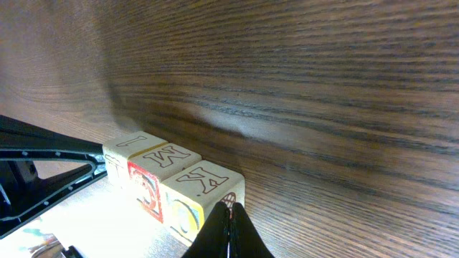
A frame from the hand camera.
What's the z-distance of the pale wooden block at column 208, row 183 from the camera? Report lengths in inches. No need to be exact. 4 inches
